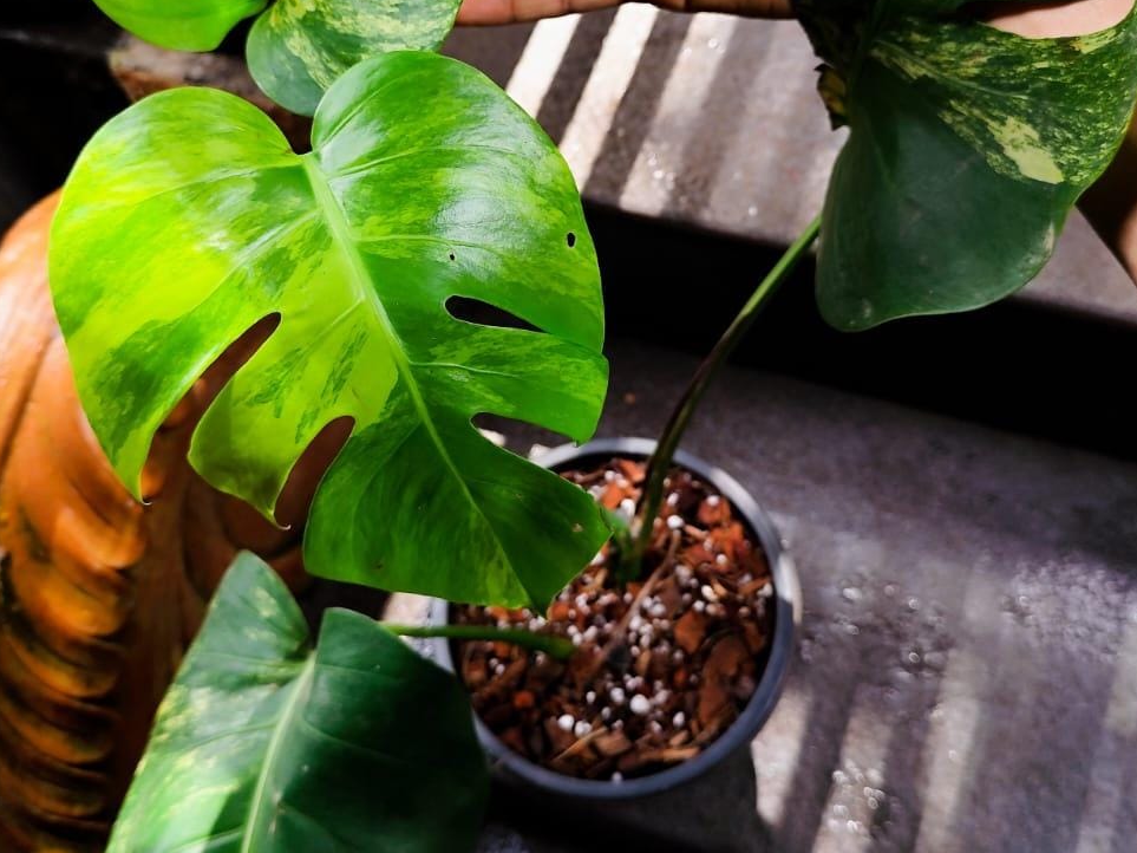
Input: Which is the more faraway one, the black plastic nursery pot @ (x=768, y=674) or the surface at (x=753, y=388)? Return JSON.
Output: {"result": "surface at (x=753, y=388)"}
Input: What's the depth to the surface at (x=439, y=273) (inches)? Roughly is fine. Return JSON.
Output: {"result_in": 15}
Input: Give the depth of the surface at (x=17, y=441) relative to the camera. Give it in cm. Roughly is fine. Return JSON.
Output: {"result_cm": 61}
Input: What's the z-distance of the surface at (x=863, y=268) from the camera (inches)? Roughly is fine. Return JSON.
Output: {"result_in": 17}
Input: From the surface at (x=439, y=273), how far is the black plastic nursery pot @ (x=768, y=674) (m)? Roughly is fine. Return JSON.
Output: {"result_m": 0.30}
